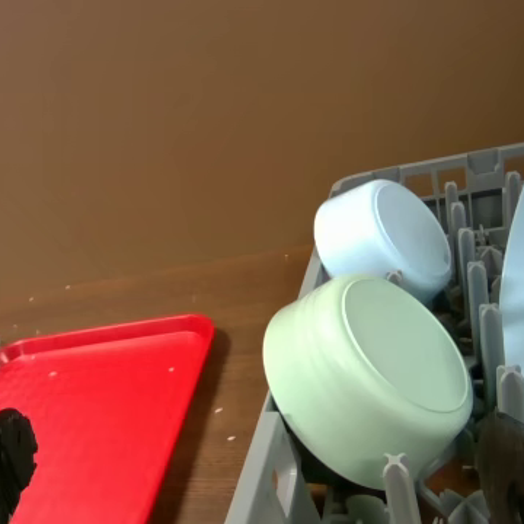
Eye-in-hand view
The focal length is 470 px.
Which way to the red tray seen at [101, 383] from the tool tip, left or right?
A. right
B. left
B. left
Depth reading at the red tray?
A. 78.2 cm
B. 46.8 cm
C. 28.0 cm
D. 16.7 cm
B. 46.8 cm
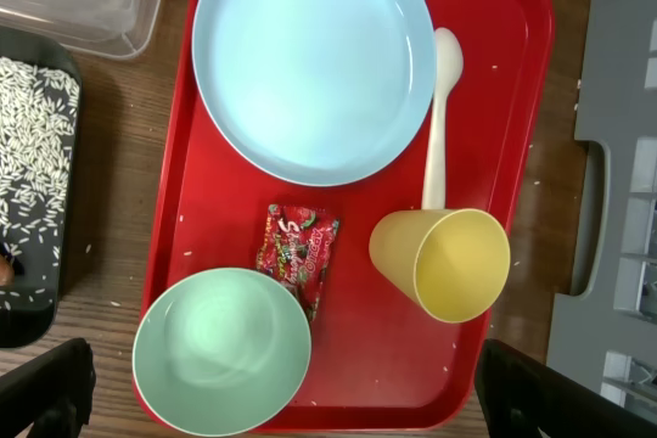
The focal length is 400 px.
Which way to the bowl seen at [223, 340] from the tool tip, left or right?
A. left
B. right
A. left
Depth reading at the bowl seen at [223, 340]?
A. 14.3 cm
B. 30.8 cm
B. 30.8 cm
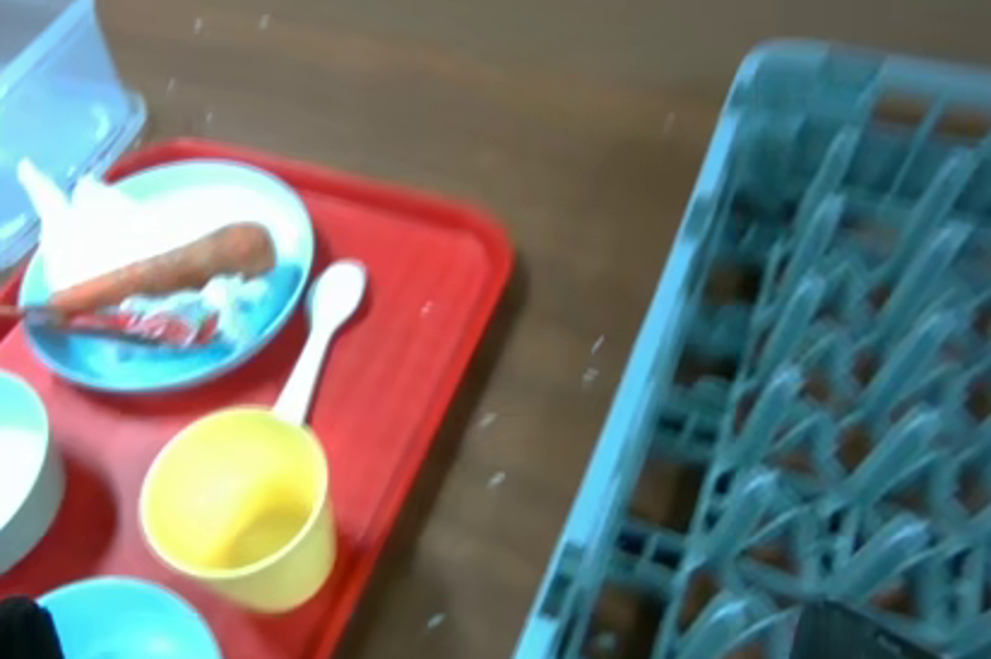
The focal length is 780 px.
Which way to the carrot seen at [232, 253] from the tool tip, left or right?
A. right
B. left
B. left
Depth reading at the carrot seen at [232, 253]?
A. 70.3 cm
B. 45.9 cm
B. 45.9 cm
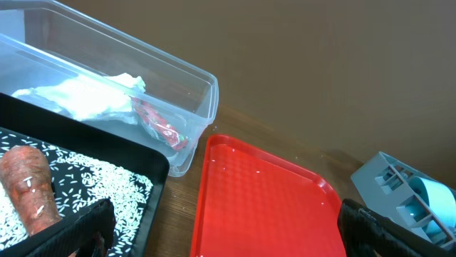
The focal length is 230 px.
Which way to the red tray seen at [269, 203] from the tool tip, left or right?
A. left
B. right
B. right
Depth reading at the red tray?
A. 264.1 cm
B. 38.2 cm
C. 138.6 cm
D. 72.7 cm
B. 38.2 cm
